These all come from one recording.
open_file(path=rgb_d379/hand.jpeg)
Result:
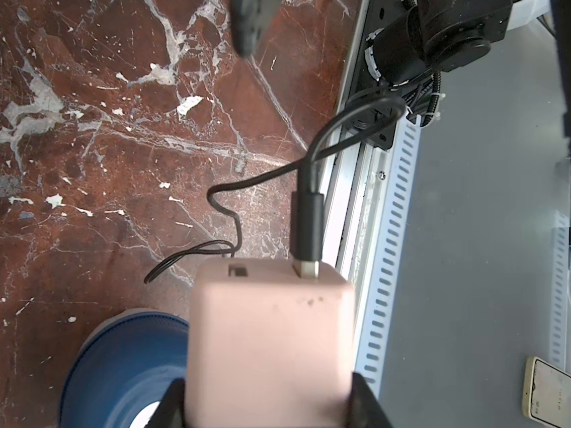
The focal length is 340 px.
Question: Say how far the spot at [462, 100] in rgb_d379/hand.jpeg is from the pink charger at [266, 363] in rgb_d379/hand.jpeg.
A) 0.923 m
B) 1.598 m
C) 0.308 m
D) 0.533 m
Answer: D

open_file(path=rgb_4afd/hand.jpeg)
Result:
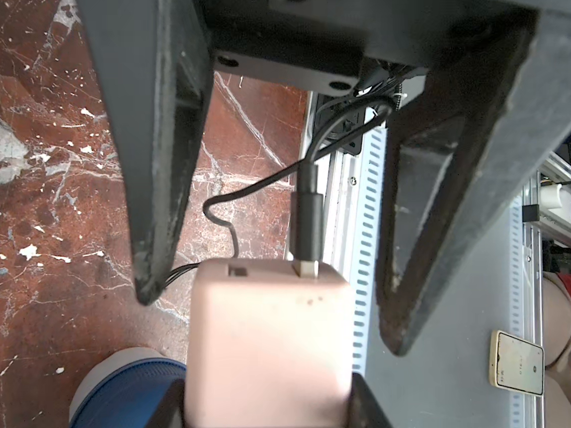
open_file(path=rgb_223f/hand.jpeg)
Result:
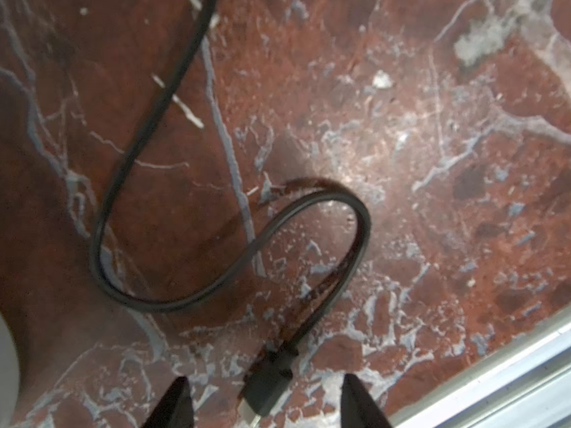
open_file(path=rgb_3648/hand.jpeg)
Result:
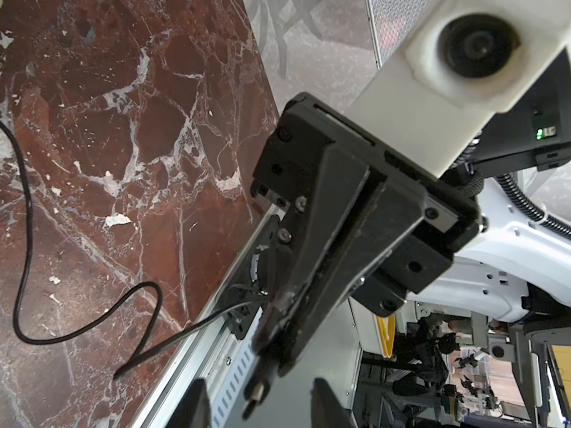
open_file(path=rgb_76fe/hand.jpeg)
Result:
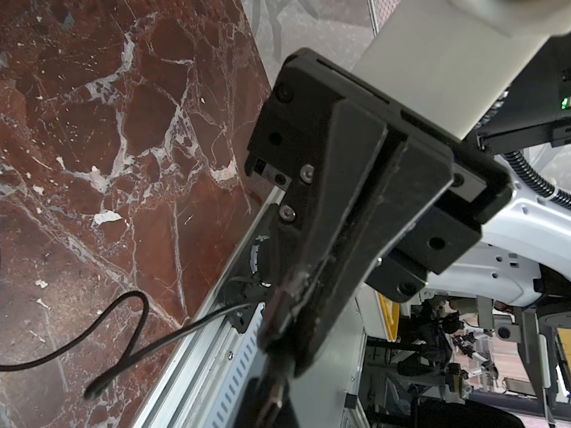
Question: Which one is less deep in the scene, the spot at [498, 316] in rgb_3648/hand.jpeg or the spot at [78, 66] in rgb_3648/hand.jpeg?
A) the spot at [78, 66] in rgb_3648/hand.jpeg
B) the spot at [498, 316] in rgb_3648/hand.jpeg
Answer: A

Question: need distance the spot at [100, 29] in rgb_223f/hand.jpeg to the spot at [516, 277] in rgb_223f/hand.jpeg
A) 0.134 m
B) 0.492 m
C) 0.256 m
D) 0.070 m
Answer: A

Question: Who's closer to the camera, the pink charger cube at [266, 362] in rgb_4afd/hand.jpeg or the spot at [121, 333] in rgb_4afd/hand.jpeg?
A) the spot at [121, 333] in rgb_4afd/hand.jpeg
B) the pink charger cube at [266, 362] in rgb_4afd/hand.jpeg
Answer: B

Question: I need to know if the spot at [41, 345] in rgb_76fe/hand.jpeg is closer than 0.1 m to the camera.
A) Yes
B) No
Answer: B

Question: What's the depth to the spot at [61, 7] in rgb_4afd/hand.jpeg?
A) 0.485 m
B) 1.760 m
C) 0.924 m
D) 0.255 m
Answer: D

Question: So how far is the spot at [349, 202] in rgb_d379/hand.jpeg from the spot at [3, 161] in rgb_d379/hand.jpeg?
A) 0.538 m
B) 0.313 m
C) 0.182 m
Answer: B

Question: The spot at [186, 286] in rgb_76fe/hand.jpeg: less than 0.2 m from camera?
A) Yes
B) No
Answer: B

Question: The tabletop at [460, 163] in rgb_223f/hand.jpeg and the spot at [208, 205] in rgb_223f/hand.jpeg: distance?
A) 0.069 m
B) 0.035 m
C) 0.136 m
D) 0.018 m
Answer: A

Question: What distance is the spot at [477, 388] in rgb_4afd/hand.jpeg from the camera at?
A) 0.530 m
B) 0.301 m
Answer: A

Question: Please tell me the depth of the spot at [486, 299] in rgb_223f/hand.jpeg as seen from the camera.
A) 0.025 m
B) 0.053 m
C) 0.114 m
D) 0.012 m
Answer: C

